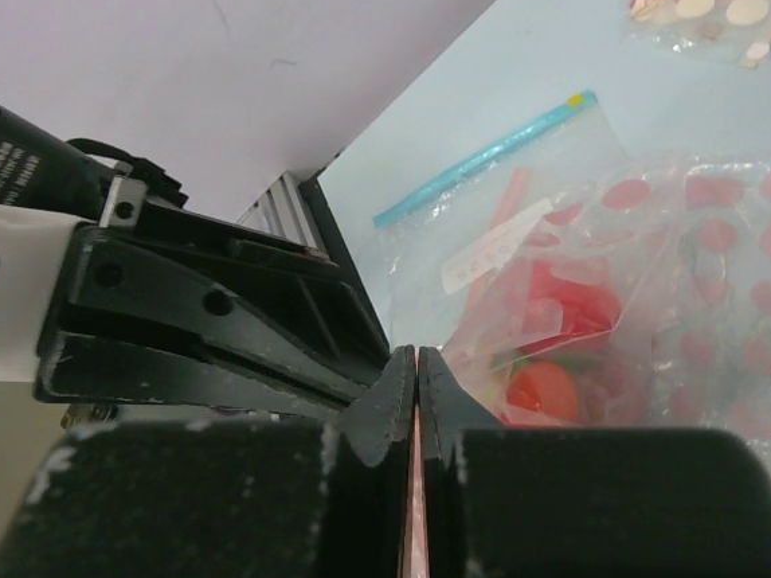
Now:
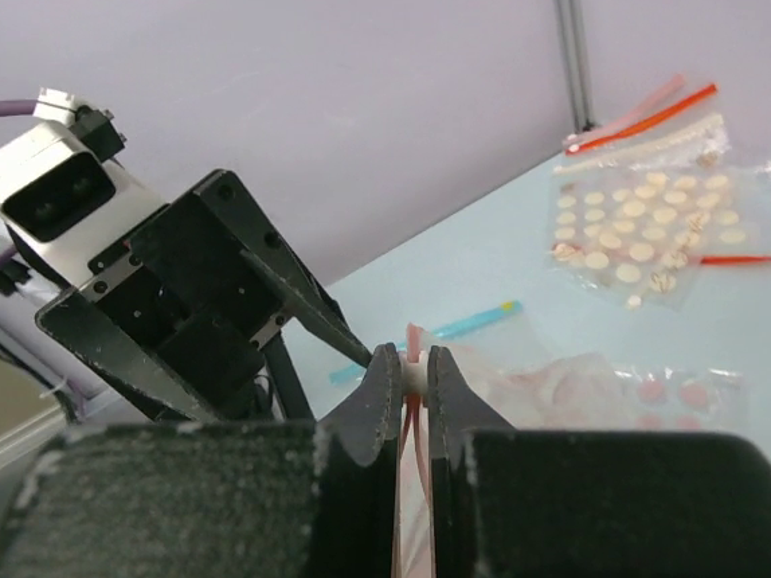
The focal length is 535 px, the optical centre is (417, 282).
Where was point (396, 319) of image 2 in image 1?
[440, 147]
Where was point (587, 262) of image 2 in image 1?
[681, 12]
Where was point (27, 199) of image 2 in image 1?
moved
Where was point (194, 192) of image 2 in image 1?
moved
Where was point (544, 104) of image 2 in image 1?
out of view
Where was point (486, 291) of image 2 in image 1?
[545, 87]
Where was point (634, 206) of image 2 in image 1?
out of view
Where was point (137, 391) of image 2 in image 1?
moved
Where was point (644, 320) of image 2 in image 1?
out of view
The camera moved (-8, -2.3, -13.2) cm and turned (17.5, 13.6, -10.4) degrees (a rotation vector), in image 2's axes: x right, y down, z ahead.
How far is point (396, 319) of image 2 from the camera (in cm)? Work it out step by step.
In image 1: (440, 147)
Lens distortion: small
Corrected for the turn = (440, 147) rotated by (-17.5, -13.6, 10.4) degrees = (322, 307)
Shift in x = 322 - 396 = -74 px
Pixels from centre = 322 - 417 = -95 px
Depth = (focal length · move right - pixels from centre · move ahead) / shift = (535 · (-8) - (-95) · (-13.2)) / (-74) = (-4280 - 1254) / (-74) = -5534 / (-74) = 74.8 cm
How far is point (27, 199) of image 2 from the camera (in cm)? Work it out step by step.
In image 1: it moved, so can't triangulate
Depth ≈ 21.0 cm
